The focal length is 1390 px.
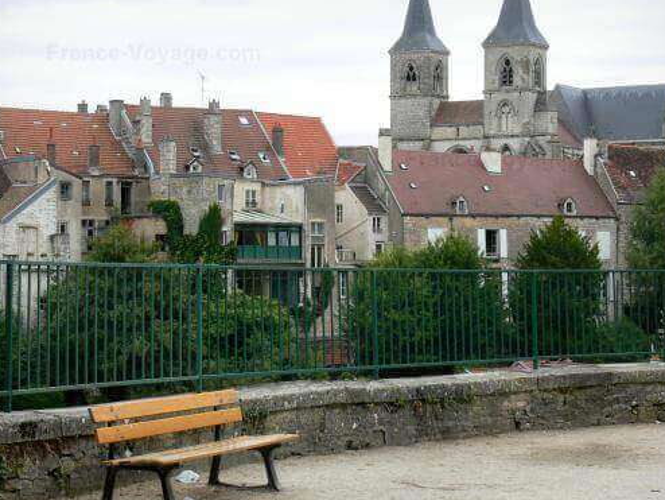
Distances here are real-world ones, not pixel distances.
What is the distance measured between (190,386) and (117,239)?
37.0m

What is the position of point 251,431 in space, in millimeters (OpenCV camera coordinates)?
(-712, 1589, 12138)

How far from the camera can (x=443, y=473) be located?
38.2 ft

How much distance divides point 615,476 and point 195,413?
11.6 ft

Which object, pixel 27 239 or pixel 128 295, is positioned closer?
pixel 128 295

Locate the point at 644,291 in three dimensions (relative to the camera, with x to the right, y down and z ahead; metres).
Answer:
(3.59, 0.48, 15.98)

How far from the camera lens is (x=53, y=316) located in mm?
10847

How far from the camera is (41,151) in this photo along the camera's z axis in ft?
248

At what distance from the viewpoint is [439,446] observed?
43.3 feet

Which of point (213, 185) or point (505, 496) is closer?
point (505, 496)

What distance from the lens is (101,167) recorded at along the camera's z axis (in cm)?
7586

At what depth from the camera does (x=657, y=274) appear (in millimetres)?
16044

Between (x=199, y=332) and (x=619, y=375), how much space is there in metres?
5.09

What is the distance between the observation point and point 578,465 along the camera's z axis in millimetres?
12053

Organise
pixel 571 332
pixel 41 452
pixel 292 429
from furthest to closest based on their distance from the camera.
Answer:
pixel 571 332 > pixel 292 429 > pixel 41 452

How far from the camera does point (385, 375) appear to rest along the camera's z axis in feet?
51.9

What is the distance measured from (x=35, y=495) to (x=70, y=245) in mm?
61467

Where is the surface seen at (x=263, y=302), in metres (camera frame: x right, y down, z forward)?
(-0.63, 0.47, 12.54)

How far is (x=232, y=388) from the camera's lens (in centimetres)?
1226

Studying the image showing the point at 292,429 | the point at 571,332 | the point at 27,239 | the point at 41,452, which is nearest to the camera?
the point at 41,452

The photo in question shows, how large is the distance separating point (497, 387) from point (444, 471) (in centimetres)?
237

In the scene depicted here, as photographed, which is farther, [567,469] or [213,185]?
[213,185]

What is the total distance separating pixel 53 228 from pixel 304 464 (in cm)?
5860
